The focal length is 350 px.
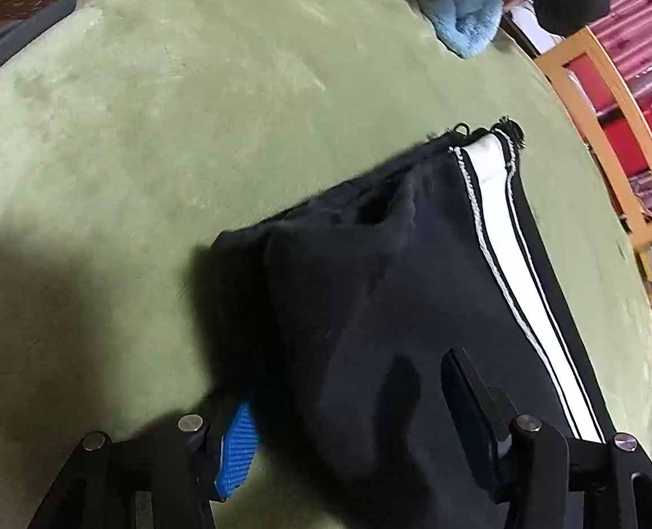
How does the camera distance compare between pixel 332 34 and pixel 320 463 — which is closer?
pixel 320 463

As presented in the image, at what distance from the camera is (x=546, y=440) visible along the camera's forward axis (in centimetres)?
6.1

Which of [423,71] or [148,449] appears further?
[423,71]

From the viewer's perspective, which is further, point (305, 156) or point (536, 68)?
point (536, 68)

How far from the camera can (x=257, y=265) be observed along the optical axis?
0.364 ft

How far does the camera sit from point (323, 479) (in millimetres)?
100

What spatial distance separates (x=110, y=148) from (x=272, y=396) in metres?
0.095

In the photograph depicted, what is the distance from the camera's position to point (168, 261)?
9.8cm

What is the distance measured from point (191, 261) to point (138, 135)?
4.9cm

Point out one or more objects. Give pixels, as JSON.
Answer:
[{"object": "wooden bed rail", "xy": [633, 138]}]

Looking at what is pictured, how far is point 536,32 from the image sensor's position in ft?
4.074

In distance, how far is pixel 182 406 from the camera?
8.6 centimetres

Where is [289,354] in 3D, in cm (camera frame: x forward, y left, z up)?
(10.1, 1.1, -2.7)

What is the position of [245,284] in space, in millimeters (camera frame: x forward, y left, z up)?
(110, 26, -6)

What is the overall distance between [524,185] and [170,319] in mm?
380

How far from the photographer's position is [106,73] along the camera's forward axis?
0.099m

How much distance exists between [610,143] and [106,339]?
2.407 meters

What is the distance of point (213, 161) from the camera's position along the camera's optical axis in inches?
4.65
